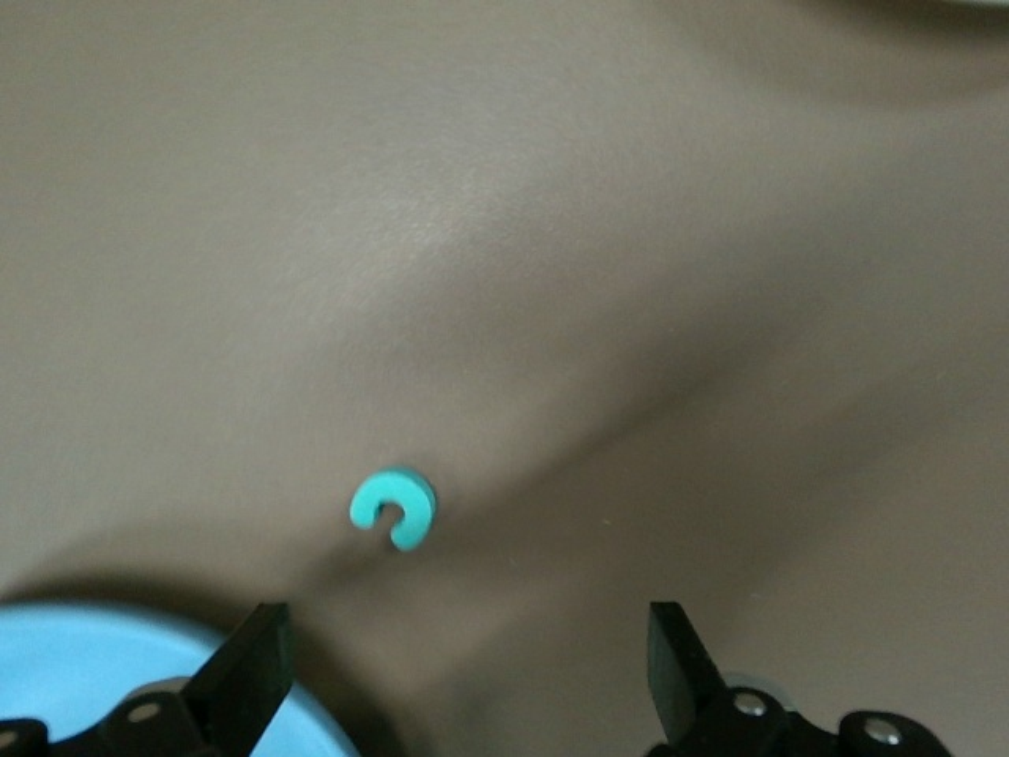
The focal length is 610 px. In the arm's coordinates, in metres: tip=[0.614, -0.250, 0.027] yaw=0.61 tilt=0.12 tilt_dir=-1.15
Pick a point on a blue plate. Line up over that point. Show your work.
Blue plate: at (79, 671)
Spot straight below the gripper: (479, 558)
Offset right in the picture: about -0.128 m
Offset up in the picture: about -0.033 m
Picture right, in the arm's axes = (cos(yaw), sin(yaw)) = (cos(0.61), sin(0.61)) = (0.820, 0.573)
Picture up, in the arm's axes = (-sin(yaw), cos(yaw)) = (-0.573, 0.820)
Move = offset right * picture right + offset up * picture up = -0.128 * (0.820, 0.573) + (-0.033) * (-0.573, 0.820) = (-0.086, -0.100) m
New position = tip + move = (0.614, -0.250) + (-0.086, -0.100) = (0.528, -0.350) m
Distance to move = sqrt((-0.086)^2 + (-0.100)^2) = 0.132 m
Lined up before the move (within 0.02 m)? 0.132 >= 0.02, so no
